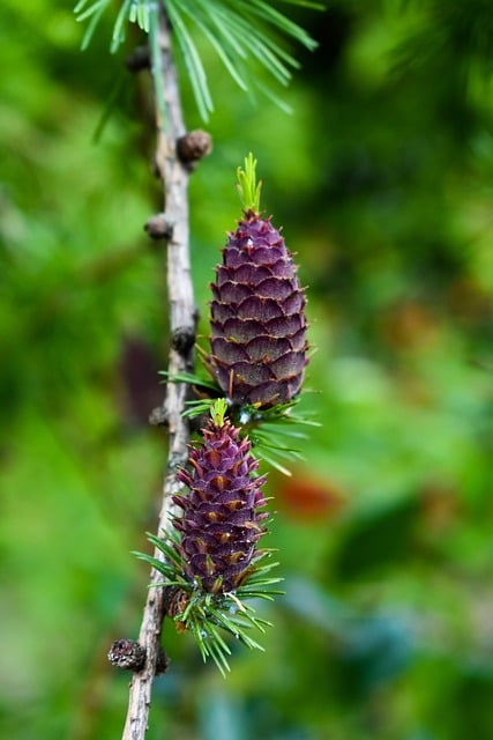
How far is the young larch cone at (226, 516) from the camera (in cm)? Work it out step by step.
Opposite edges: (210, 419), (218, 592)
Physical size ≈ 2.7 cm
Apparent size = sqrt((218 - 210)^2 + (592 - 419)^2) = 173 px
Focal length ≈ 2400 px
Depth = focal length * physical size / apparent size = 2400 * 2.7 / 173 = 37.5 cm
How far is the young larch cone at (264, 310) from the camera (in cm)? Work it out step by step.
Opposite edges: (259, 214), (259, 407)
Physical size ≈ 3.2 cm
Apparent size = 407 - 214 = 193 px
Depth = focal length * physical size / apparent size = 2400 * 3.2 / 193 = 39.8 cm
